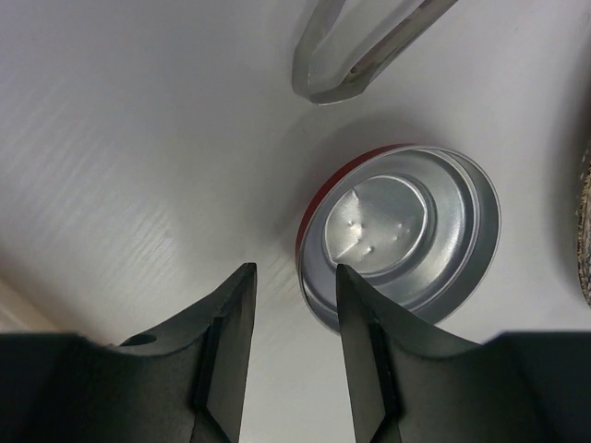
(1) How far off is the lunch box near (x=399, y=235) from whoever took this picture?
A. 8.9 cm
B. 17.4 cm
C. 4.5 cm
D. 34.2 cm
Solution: B
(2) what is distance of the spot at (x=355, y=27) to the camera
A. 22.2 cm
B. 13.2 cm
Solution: B
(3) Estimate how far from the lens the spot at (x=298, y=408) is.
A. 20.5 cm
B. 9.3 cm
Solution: A
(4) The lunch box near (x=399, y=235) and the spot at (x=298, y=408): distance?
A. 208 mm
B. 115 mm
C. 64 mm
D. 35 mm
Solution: B
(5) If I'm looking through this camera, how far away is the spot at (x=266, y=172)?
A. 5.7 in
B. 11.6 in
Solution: A
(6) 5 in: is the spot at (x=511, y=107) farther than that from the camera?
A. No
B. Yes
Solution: B
